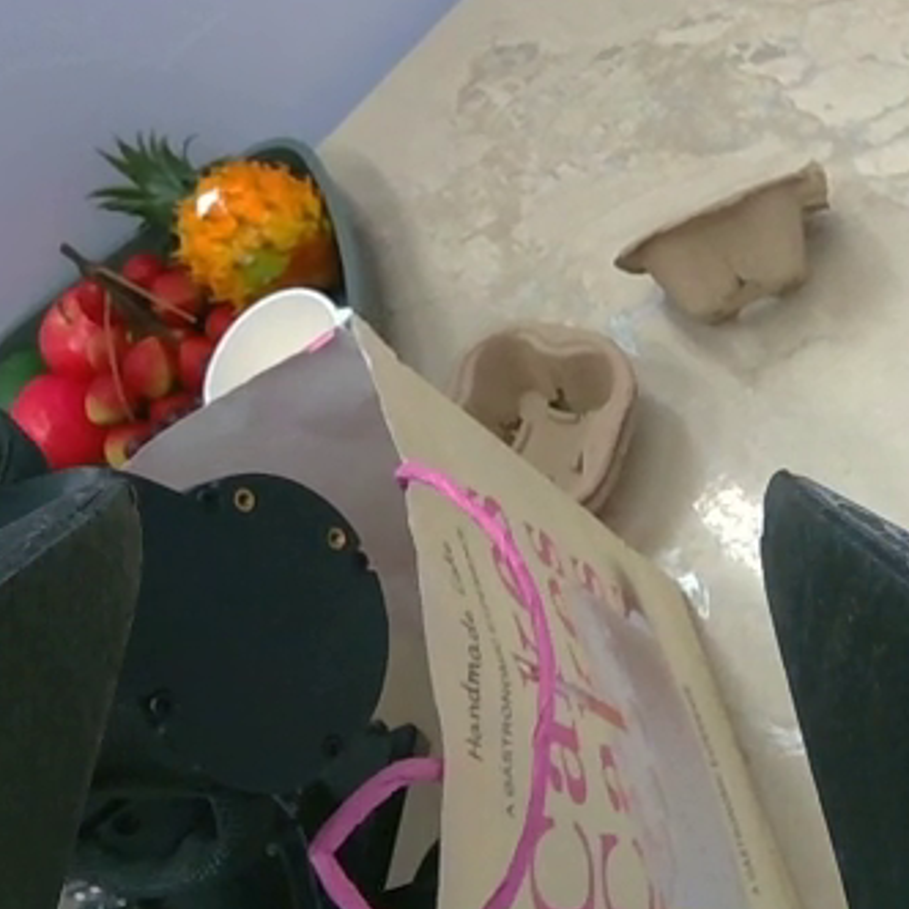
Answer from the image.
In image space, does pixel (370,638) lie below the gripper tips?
Yes.

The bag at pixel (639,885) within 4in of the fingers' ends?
No.

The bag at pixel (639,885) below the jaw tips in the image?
Yes.

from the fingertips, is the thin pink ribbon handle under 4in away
No.

